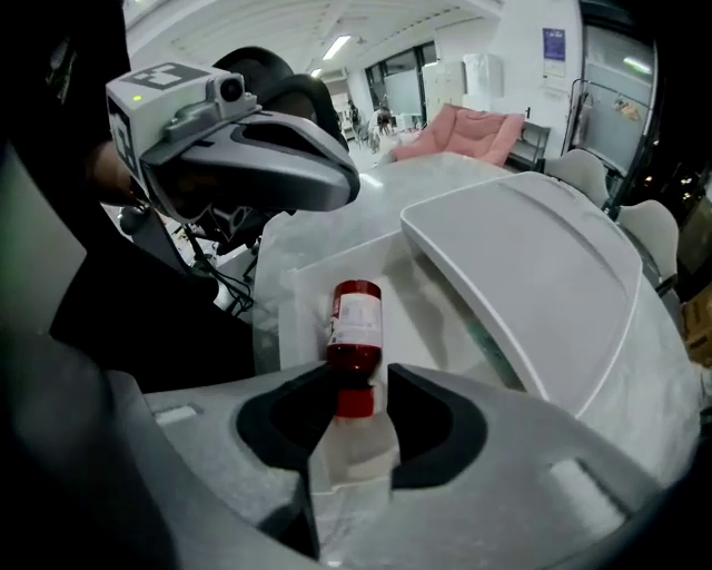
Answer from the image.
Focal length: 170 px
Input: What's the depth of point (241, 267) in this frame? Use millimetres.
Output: 1432
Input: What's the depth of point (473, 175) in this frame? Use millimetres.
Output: 345
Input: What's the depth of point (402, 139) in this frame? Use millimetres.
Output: 3269
